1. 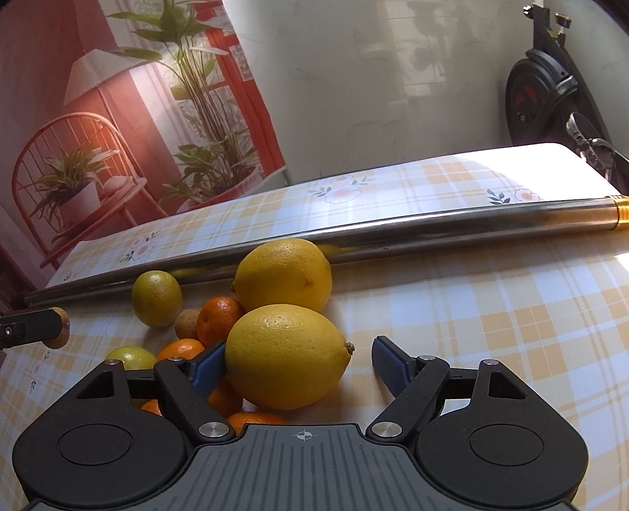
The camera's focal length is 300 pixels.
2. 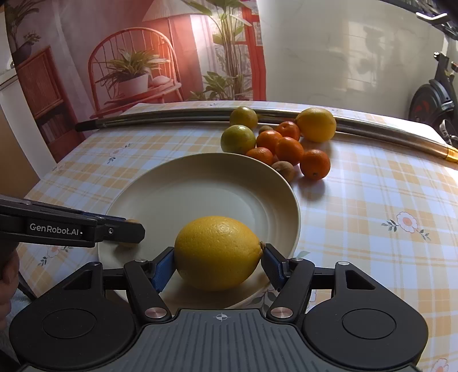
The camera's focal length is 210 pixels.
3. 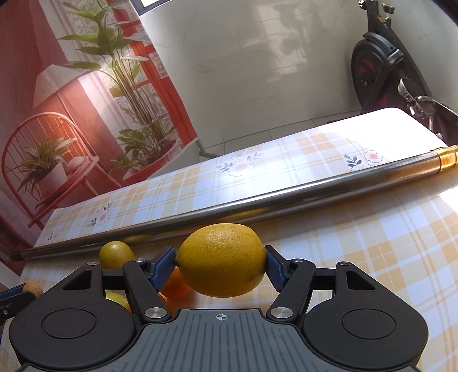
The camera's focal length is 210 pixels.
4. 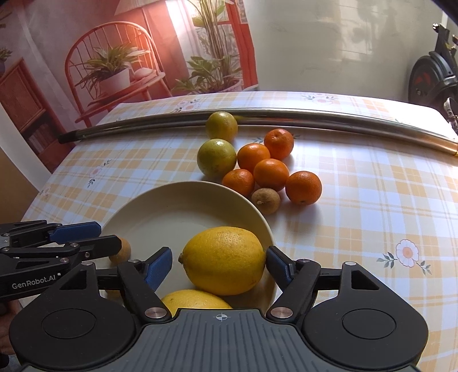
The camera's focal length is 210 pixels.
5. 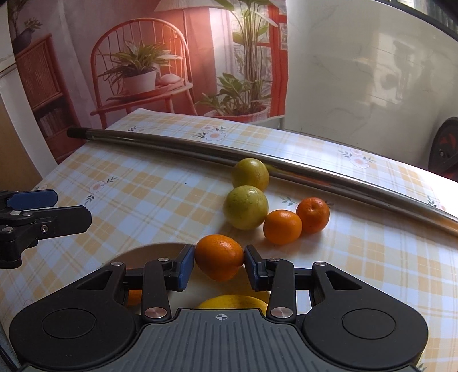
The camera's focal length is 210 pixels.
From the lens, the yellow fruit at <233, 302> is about 13 cm away.
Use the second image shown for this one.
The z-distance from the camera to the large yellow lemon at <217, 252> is 12 cm.
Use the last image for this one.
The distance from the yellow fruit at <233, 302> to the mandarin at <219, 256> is 4 cm.
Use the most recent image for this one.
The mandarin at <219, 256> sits 13 cm from the camera.
